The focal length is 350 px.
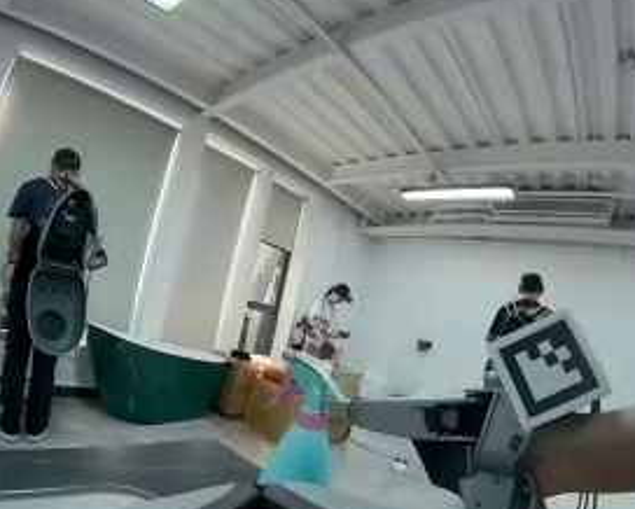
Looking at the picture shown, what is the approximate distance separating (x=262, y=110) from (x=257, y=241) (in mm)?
1400

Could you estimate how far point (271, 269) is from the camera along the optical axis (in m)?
4.435

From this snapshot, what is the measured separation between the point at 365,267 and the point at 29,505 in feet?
17.324

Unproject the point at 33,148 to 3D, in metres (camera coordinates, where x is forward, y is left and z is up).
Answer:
(2.223, 2.151, 0.920)

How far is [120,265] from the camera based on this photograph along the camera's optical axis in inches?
111.26

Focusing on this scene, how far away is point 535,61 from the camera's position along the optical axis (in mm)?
2198

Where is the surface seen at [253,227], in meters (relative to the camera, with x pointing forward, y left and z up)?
(3.945, 0.712, 0.312)

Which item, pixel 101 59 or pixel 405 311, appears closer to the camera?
pixel 101 59

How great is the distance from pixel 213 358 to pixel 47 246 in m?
1.760

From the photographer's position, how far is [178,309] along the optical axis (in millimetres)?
3265

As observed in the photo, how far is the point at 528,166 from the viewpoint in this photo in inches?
121.54

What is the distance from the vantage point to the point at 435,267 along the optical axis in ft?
15.341

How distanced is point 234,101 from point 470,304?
11.454 feet

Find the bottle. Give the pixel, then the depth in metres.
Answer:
(297, 437), 0.333 metres

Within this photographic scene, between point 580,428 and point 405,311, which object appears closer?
point 580,428

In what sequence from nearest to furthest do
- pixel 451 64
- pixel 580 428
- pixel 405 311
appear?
pixel 580 428
pixel 451 64
pixel 405 311

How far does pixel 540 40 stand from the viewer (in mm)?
2016

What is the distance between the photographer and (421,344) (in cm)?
445.0
